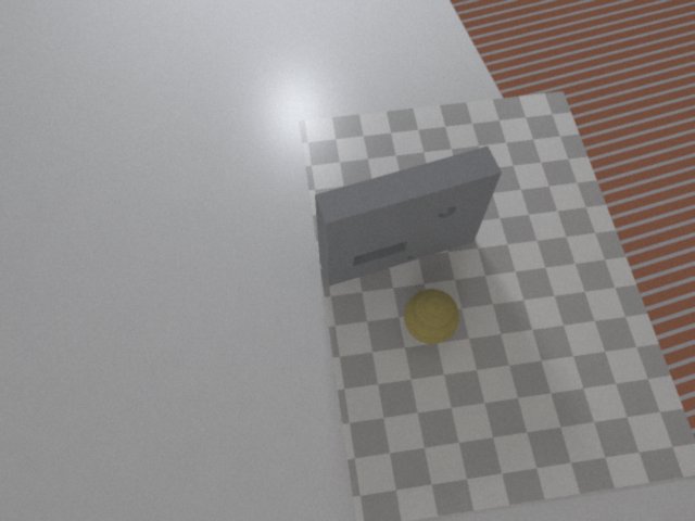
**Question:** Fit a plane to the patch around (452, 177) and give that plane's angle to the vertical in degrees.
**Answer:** ~90°

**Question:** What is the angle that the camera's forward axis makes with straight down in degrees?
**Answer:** ~26°

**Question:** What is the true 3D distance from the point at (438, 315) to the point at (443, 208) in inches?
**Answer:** ~4 inches

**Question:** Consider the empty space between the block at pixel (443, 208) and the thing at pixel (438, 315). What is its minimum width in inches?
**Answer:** ~2 inches

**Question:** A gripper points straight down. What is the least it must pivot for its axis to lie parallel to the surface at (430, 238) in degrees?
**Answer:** ~0°

